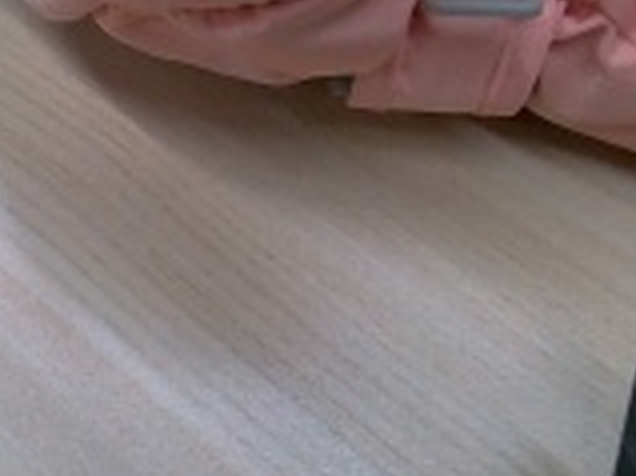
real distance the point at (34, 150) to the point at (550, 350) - 7 cm
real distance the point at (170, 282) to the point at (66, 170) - 2 cm
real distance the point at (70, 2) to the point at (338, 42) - 3 cm
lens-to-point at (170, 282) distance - 11 cm
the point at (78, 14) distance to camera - 10 cm
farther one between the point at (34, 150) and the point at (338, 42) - the point at (34, 150)
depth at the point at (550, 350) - 12 cm
